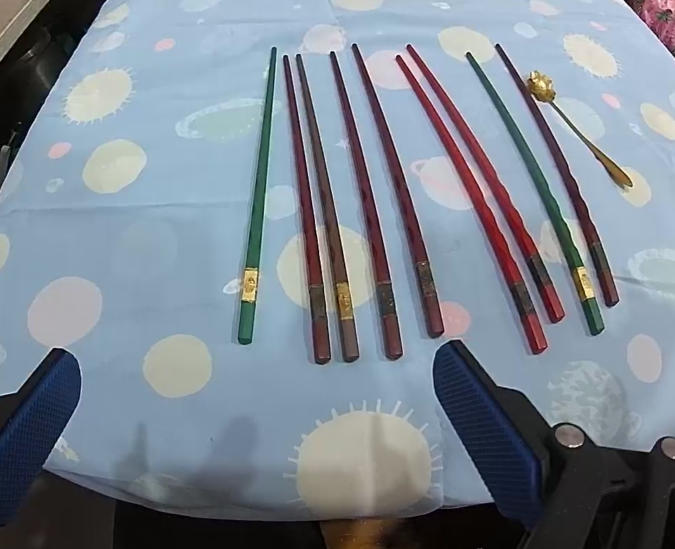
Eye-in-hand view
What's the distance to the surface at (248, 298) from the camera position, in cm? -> 21.6
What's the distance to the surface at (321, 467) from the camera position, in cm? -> 18.4
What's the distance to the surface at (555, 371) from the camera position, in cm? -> 20.5
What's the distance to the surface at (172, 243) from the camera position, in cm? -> 23.3
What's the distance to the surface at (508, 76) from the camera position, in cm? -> 30.6
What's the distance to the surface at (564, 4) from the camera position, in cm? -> 37.4
